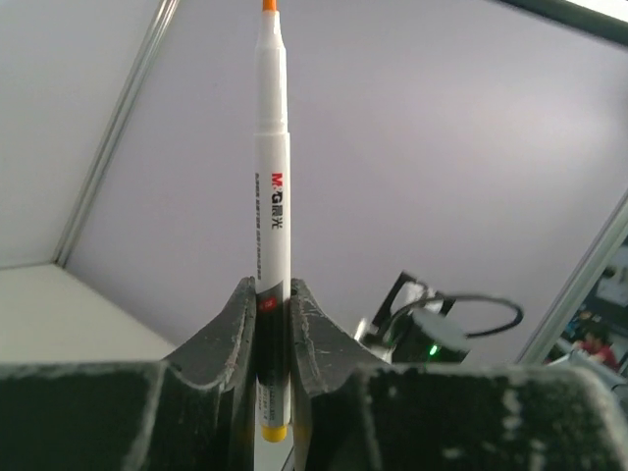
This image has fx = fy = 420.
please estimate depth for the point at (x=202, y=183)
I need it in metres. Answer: 0.963
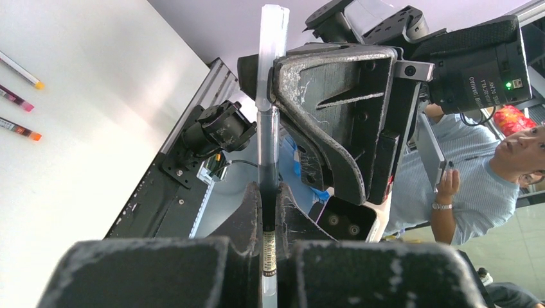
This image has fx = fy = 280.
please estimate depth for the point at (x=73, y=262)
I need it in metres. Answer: 0.033
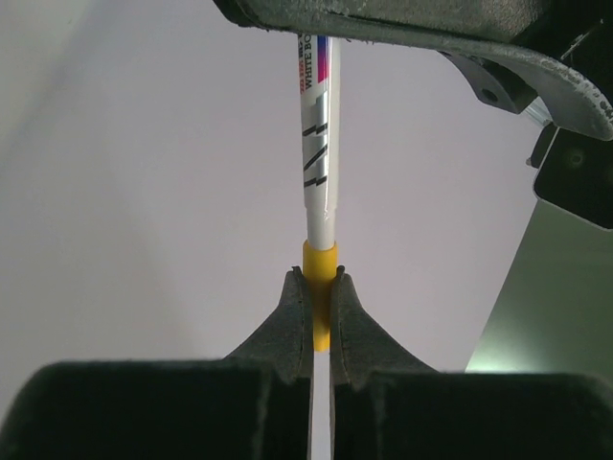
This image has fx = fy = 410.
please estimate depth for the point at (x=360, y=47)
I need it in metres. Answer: 0.775
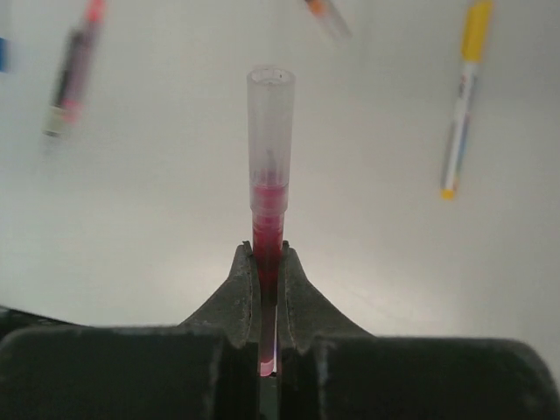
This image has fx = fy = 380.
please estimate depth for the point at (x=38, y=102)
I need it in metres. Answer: 0.376
